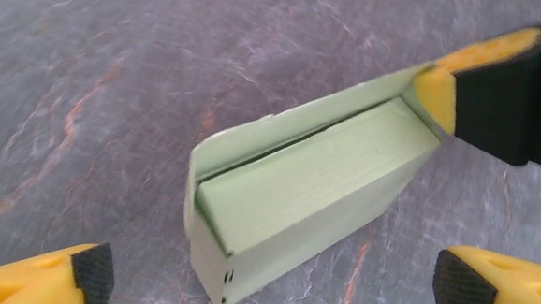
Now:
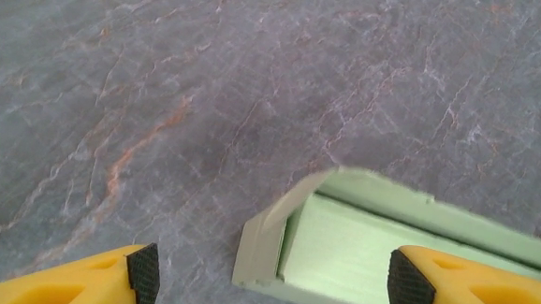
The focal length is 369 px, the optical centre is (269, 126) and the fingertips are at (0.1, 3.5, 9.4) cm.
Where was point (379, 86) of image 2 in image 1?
[280, 21]
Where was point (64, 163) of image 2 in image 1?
[27, 120]
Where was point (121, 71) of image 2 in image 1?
[62, 50]
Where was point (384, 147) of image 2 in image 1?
[291, 63]
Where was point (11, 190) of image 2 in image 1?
out of view
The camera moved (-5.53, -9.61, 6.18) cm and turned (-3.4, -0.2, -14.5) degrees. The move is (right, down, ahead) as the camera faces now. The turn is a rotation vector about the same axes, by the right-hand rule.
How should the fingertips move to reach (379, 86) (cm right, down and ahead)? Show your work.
In image 1: (280, 21)
Lens distortion: small
With the camera's turn undone = (280, 21) rotated by (3.4, 0.2, 14.5) degrees = (311, 4)
Parallax in y = 4 − 86 = -82 px
Pixels from centre = 4 − 126 = -122 px
Depth = (focal length × move down − pixels from centre × move ahead) / parallax = (369 × (-9.61) − (-122) × 6.18) / (-82) = (-3546.09 − (-753.96)) / (-82) = -2792.13 / (-82) = 34.1 cm
Right of the camera = (x − centre x) × depth / focal length = (379 − 269) × 34.1 / 369 = 10.2 cm
Down from the camera = (y − centre y) × depth / focal length = (86 − 126) × 34.1 / 369 = -3.7 cm
Offset = (right, down, depth) − fingertips = (10.2, -3.7, 34.1) − (0.1, 3.5, 9.4) = (10.1, -7.2, 24.7) cm
Between the fingers? no
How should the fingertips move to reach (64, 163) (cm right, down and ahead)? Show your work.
In image 1: (27, 120)
Lens distortion: small
With the camera's turn undone = (27, 120) rotated by (3.4, 0.2, 14.5) degrees = (39, 38)
Parallax in y = 38 − 163 = -125 px
Pixels from centre = 38 − 126 = -88 px
Depth = (focal length × move down − pixels from centre × move ahead) / parallax = (369 × (-9.61) − (-88) × 6.18) / (-125) = (-3546.09 − (-543.84)) / (-125) = -3002.25 / (-125) = 24.0 cm
Right of the camera = (x − centre x) × depth / focal length = (64 − 269) × 24.0 / 369 = -13.3 cm
Down from the camera = (y − centre y) × depth / focal length = (163 − 126) × 24.0 / 369 = 2.4 cm
Offset = (right, down, depth) − fingertips = (-13.3, 2.4, 24.0) − (0.1, 3.5, 9.4) = (-13.4, -1.1, 14.6) cm
Between the fingers? no
